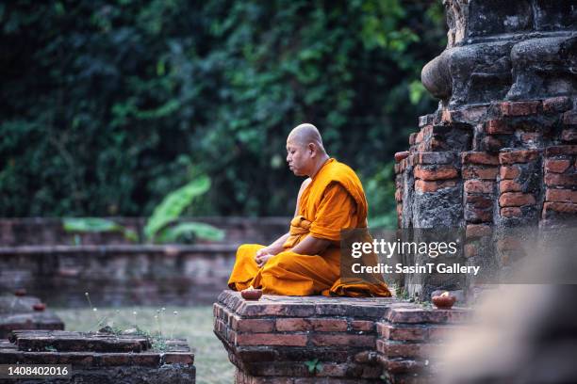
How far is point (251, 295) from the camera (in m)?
8.742
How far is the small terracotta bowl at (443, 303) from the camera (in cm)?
826.6
